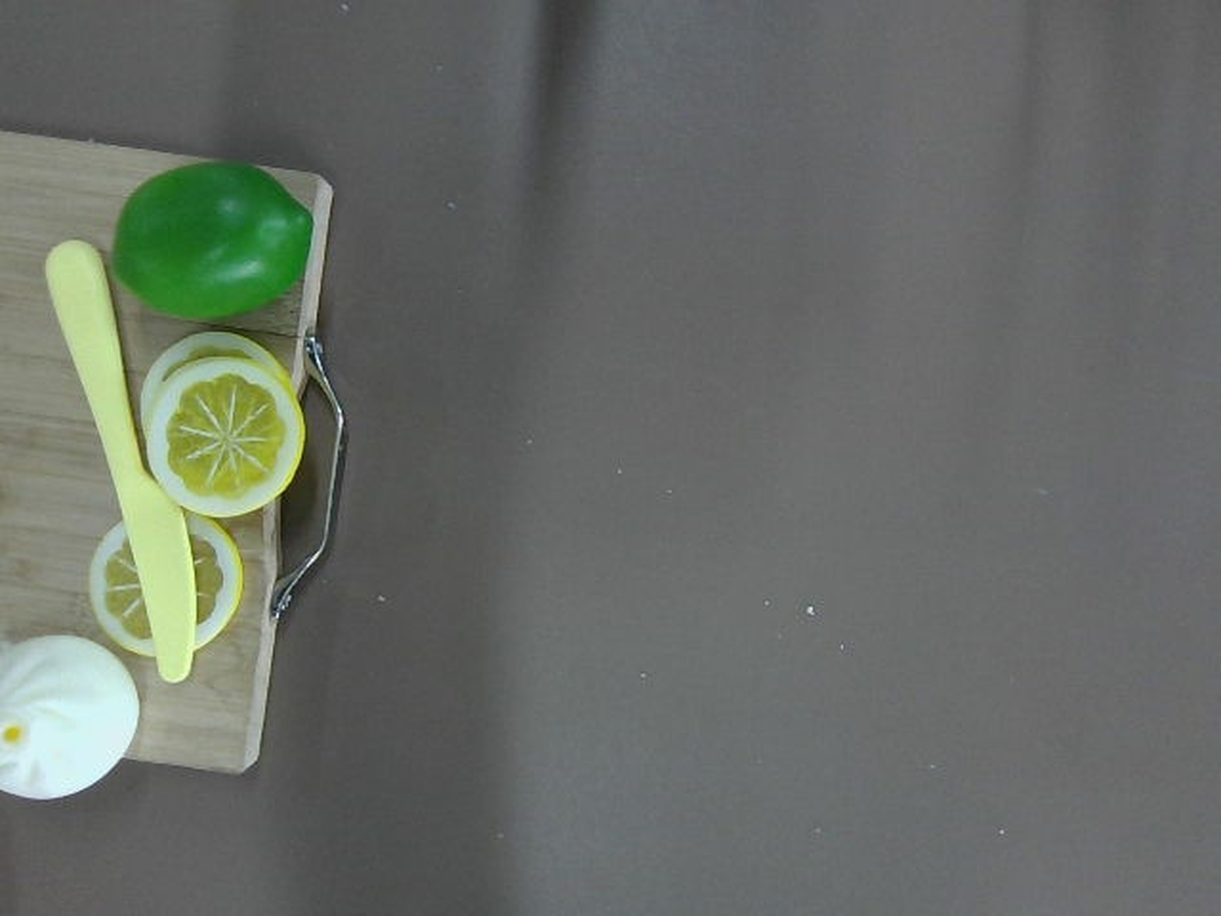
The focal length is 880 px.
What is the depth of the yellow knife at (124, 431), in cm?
33.6
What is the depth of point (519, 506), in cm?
36.4
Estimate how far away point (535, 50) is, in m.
0.362
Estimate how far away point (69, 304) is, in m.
0.336
